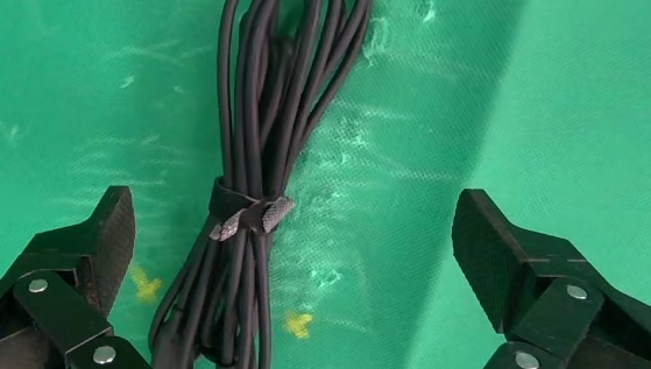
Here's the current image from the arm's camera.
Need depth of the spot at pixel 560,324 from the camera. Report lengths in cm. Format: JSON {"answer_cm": 10}
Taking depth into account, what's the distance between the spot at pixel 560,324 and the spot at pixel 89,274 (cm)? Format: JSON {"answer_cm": 10}
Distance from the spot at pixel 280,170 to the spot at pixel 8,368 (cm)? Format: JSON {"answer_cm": 10}
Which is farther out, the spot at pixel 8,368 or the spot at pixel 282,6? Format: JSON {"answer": "spot at pixel 282,6"}
